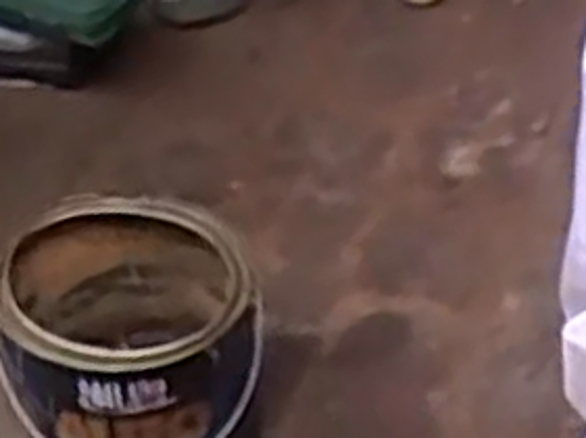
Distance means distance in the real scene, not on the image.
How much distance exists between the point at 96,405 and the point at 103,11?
0.425 m

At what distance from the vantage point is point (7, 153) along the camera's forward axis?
1096 millimetres

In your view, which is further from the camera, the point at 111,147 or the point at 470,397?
the point at 111,147

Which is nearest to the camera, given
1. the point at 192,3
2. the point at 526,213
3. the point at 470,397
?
the point at 470,397

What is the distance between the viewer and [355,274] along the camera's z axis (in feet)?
3.385

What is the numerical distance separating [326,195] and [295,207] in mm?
30

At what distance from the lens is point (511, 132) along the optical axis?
111.3 cm

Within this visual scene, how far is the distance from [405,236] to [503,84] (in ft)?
0.606

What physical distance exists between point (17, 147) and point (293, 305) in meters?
0.262

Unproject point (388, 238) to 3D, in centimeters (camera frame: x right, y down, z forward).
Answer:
(7.4, 1.5, 105.1)

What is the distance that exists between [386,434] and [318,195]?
0.231m

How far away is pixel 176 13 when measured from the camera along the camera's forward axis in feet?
3.998

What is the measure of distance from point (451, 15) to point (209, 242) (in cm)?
45.3

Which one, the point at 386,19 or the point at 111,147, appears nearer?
the point at 111,147

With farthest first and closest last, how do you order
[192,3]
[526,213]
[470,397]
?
[192,3] > [526,213] > [470,397]

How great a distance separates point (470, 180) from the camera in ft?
3.567

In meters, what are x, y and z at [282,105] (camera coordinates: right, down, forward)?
(-0.009, -0.094, 1.130)

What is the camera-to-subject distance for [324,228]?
1.060m

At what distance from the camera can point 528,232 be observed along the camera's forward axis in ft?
3.368

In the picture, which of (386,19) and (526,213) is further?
(386,19)

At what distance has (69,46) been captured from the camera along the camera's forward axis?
112.8 cm

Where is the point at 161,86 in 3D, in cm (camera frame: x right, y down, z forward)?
(-10.7, -10.8, 111.0)

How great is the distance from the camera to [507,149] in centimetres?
110.4
